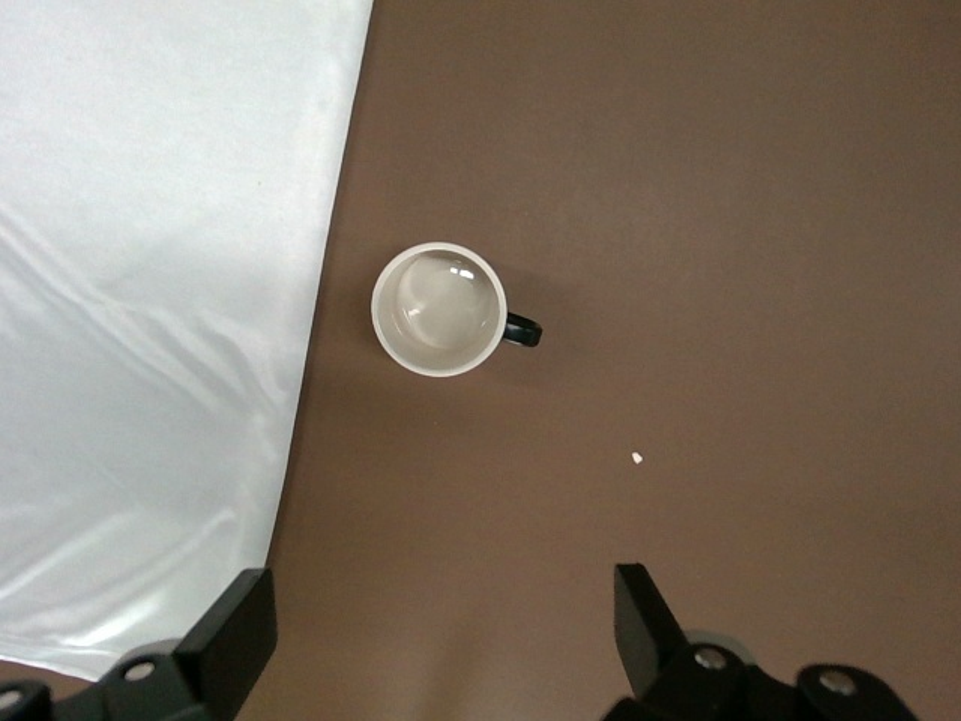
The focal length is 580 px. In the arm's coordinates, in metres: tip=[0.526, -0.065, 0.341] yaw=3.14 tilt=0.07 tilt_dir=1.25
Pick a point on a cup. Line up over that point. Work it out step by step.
Cup: pixel (439, 304)
Where the gripper would land: (476, 360)
Gap right in the picture ≈ -0.030 m
Gap up in the picture ≈ 0.049 m
Picture right, in the arm's axes = (cos(yaw), sin(yaw)) = (cos(3.14), sin(3.14)) = (-1.000, 0.002)
Picture up, in the arm's axes = (-sin(yaw), cos(yaw)) = (-0.002, -1.000)
Move = gap right × picture right + gap up × picture up = -0.030 × (-1.000, 0.002) + 0.049 × (-0.002, -1.000) = (0.030, -0.049) m
New position = tip + move = (0.526, -0.065) + (0.030, -0.049) = (0.556, -0.114) m
Distance to move = √(0.030² + (-0.049)²) = 0.057 m
Already lined up (within 0.02 m)? 0.057 ≥ 0.02, so no
